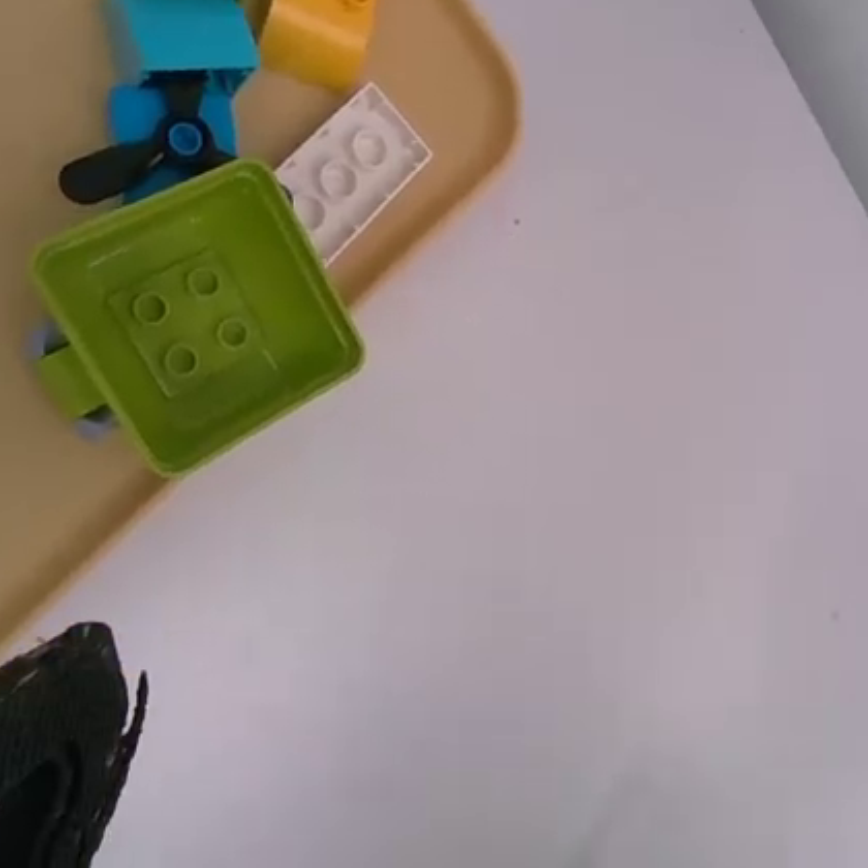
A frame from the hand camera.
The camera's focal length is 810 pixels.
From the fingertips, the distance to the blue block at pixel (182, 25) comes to 206 millimeters.
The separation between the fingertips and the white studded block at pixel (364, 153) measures 214 millimeters.
